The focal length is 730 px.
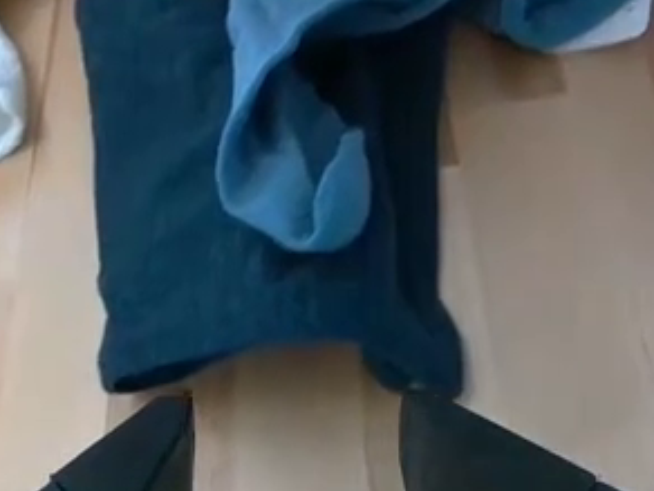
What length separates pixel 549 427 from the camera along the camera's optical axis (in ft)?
0.785

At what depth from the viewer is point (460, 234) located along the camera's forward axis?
274mm

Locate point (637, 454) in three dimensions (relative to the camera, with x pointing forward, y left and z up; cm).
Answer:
(23.4, -9.5, -6.5)

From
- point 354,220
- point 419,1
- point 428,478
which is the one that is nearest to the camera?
point 428,478

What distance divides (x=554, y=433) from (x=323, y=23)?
6.03 inches

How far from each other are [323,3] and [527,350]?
0.130 metres

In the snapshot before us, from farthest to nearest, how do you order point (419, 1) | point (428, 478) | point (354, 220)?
point (419, 1)
point (354, 220)
point (428, 478)

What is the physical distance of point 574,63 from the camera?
12.00 inches

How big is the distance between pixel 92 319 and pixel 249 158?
110 mm

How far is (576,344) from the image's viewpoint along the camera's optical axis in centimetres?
25.1

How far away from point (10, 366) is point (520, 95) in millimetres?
225

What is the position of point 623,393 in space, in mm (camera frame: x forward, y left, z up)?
(243, -94, -48)

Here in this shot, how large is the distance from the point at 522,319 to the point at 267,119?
0.369 feet

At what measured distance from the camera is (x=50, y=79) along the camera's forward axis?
1.083ft

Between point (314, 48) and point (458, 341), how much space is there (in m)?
0.115

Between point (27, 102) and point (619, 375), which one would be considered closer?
point (619, 375)

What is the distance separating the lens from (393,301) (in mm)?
220

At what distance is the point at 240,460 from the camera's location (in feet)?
0.791

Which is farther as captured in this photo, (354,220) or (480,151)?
(480,151)

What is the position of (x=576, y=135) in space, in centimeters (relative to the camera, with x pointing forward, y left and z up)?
(28.9, -9.1, 4.0)

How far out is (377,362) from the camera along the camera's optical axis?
0.719 ft

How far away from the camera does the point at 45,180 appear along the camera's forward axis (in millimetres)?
303
